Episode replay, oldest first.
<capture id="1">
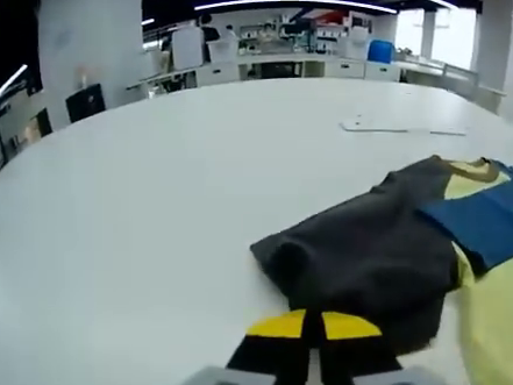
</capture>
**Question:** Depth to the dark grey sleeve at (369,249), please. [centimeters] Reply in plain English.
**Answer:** I'd estimate 16.0 cm.

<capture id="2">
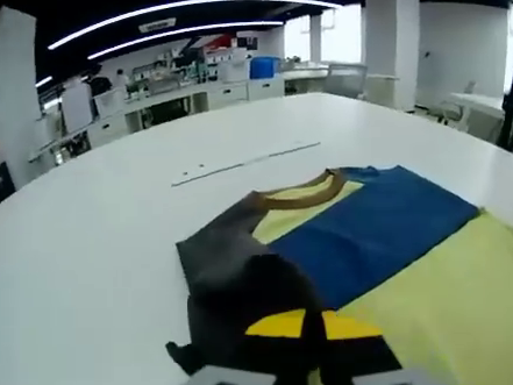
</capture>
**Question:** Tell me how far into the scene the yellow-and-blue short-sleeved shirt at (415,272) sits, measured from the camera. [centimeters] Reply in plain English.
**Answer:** The yellow-and-blue short-sleeved shirt at (415,272) sits about 17.3 cm away.

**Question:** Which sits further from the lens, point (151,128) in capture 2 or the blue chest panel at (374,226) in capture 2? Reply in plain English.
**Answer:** I think point (151,128) in capture 2.

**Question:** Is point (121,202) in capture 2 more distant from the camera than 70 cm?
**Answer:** no

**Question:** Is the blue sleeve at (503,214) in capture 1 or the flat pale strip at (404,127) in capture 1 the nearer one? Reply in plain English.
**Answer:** The blue sleeve.

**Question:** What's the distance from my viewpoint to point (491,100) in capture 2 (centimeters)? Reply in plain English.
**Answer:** 147.0 cm or so.

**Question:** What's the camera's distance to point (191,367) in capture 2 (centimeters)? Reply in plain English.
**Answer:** About 12.9 cm.

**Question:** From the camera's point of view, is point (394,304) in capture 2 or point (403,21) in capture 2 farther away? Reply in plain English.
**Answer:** Point (403,21) in capture 2 is farther.

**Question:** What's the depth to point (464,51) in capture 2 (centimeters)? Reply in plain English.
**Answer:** Roughly 257.8 cm.

